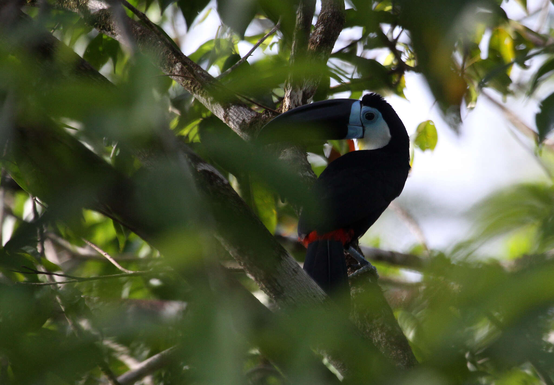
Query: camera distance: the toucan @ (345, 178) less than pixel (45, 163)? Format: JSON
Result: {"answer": false}
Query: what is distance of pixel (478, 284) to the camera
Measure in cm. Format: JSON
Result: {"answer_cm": 39.3}
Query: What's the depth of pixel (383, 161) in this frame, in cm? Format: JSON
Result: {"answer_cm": 93.3}
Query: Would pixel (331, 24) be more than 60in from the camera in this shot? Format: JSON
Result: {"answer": false}
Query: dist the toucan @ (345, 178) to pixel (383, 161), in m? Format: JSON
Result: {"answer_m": 0.087}
